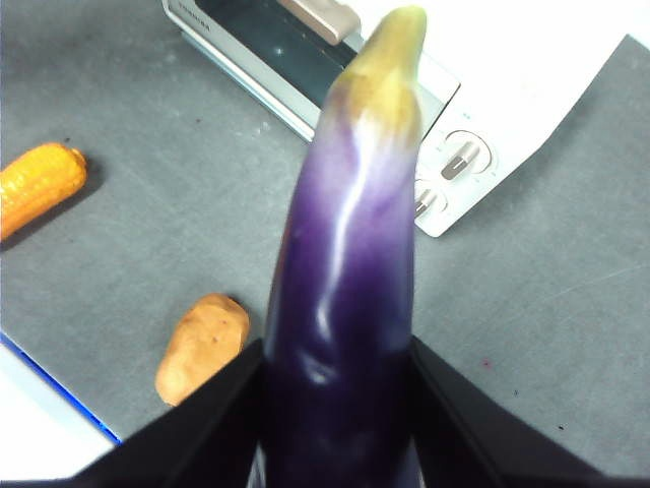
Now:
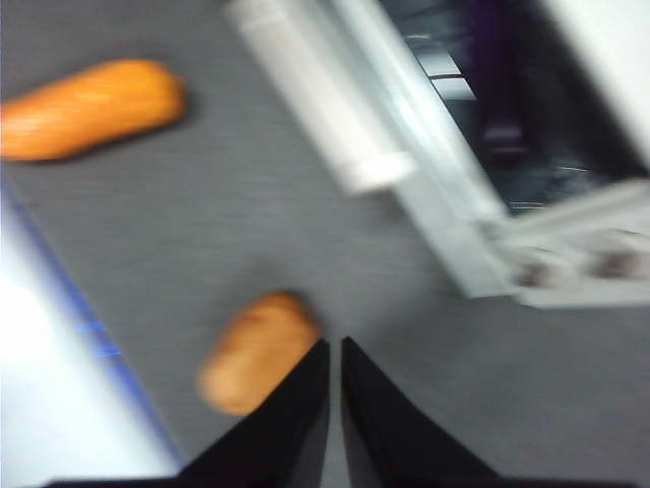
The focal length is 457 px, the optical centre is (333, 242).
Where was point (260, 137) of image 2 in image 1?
[161, 178]
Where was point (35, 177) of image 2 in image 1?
out of view
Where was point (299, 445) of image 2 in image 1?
on the gripper
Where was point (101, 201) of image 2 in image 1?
[36, 270]
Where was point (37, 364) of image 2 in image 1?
[14, 422]
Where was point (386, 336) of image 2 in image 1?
hidden
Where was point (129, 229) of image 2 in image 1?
[66, 286]
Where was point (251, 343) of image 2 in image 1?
[185, 340]
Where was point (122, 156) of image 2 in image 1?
[45, 228]
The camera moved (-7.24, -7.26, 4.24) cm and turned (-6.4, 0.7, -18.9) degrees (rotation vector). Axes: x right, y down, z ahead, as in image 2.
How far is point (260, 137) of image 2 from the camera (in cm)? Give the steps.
Same point in image 1: (161, 178)
Lens distortion: small
Corrected for the turn = (161, 178) rotated by (6.4, -0.7, 18.9) degrees = (189, 70)
Shift in x = 189 - 260 = -71 px
Pixels from centre = 189 - 333 = -144 px
Depth = (focal length * move right - pixels from centre * move ahead) / shift = (457 * (-7.24) - (-144) * 4.24) / (-71) = (-3308.68 - (-610.56)) / (-71) = -2698.12 / (-71) = 38.0 cm
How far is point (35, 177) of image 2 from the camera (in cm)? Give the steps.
Same point in image 1: out of view, so can't triangulate
Estimated depth: about 33.4 cm
